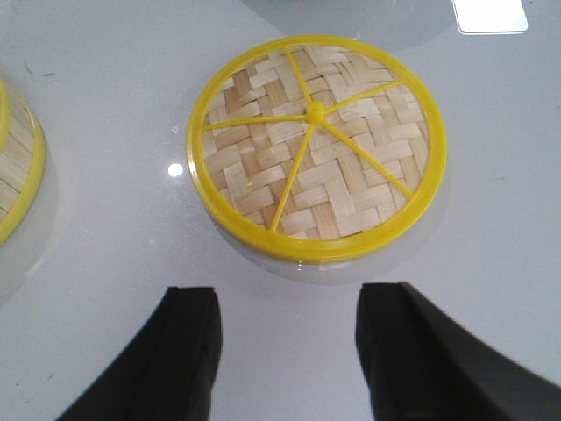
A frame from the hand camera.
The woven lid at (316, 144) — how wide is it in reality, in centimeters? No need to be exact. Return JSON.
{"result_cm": 21}
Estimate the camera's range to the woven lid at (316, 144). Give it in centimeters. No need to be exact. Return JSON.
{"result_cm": 34}
